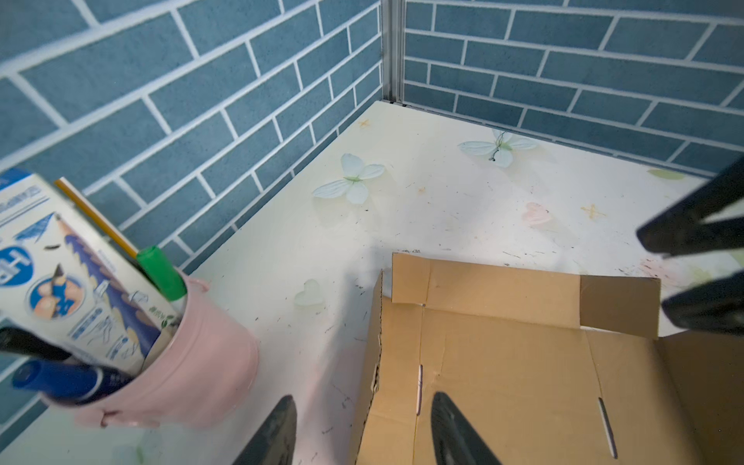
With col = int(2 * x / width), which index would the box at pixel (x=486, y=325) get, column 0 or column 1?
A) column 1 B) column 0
A)
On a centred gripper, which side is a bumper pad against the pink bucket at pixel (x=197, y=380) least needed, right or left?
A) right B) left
A)
